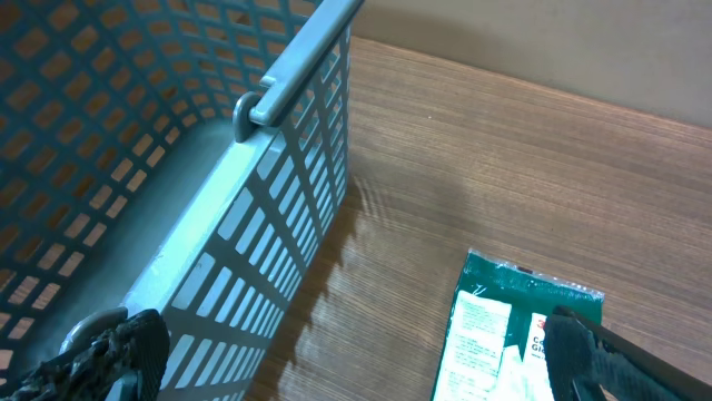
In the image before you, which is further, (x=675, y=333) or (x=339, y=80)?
(x=675, y=333)

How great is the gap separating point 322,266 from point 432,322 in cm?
13.1

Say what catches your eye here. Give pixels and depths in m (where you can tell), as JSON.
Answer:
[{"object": "blue-grey mesh basket", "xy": [167, 167]}, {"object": "flat green packet", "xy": [506, 334], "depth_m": 0.341}]

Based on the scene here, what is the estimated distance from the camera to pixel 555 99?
480 mm

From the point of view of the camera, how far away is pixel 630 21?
1.278 ft

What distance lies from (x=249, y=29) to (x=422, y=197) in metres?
0.254

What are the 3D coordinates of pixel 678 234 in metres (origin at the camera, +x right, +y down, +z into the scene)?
(0.345, 0.035, 0.385)

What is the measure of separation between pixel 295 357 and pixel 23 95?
0.323 meters

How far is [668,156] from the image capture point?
0.428 meters

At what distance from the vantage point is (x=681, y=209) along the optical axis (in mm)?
397

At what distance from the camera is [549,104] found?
0.478 meters

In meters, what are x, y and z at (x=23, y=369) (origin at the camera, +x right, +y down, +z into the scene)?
(-0.324, 0.162, 0.348)

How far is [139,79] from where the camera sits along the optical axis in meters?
0.378

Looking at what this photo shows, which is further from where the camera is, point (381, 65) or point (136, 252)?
point (381, 65)

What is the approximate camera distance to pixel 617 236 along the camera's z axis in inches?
15.34

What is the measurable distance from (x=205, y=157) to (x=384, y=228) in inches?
9.45

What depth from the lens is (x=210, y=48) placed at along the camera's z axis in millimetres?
359

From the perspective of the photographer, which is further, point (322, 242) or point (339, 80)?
point (322, 242)
